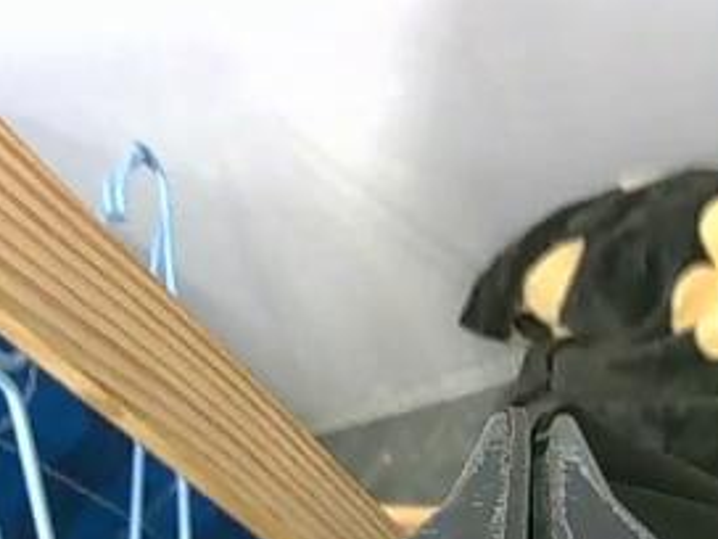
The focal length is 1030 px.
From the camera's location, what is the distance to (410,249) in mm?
788

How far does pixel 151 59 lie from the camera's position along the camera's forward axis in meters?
0.669

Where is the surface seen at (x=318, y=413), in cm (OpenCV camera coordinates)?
(-3.2, 12.6, 91.2)

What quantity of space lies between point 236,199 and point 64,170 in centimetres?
11.0

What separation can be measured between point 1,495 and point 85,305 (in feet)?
1.150

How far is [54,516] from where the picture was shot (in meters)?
0.682

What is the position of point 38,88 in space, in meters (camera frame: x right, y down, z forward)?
(-0.191, -0.109, 0.679)

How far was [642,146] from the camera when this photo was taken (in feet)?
2.409

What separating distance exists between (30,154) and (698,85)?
1.655 ft

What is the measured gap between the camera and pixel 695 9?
0.661 m

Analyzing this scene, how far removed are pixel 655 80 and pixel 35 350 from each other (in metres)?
0.494

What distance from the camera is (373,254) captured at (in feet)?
2.590

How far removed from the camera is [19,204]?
1.083 feet

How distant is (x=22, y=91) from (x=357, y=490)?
1.130 feet

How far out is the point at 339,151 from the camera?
723 mm

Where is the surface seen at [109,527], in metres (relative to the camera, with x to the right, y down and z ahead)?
(-0.162, 0.171, 0.712)

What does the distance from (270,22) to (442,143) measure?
14.3 centimetres

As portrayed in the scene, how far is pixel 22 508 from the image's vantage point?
66.4 centimetres
